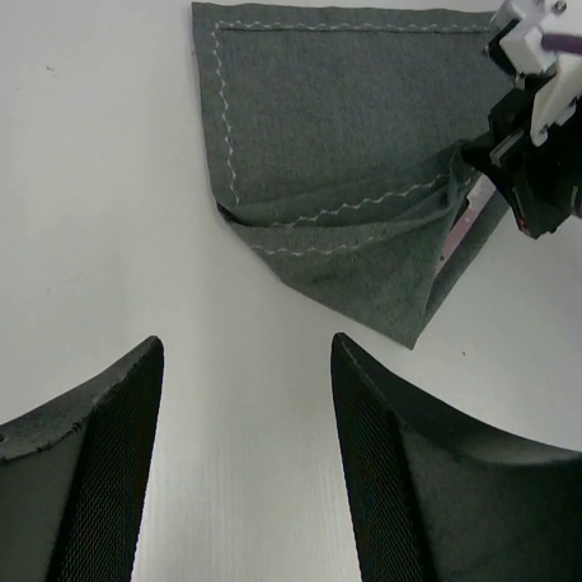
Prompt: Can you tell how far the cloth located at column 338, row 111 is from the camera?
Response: 458 millimeters

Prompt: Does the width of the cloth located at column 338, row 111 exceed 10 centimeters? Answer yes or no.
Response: yes

